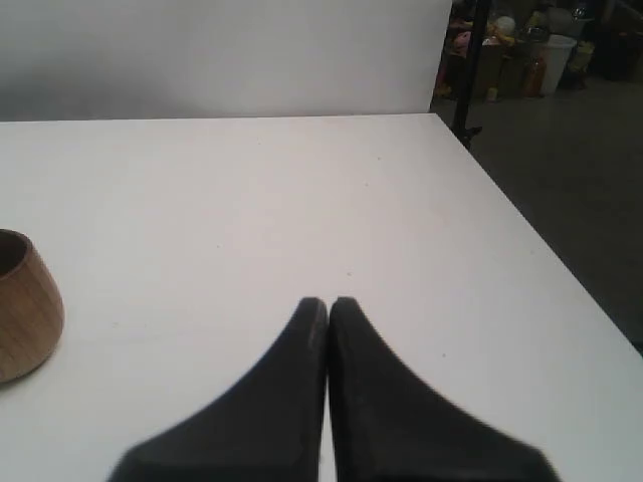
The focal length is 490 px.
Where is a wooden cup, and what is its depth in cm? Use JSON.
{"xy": [25, 306], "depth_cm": 29.8}
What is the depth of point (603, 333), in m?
0.374
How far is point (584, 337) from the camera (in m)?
0.370
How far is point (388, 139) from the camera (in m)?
0.656
